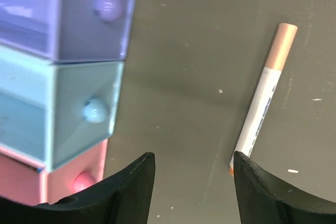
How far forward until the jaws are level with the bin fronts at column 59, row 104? 2.2 centimeters
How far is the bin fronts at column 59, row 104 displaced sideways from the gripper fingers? left by 8.4 centimeters
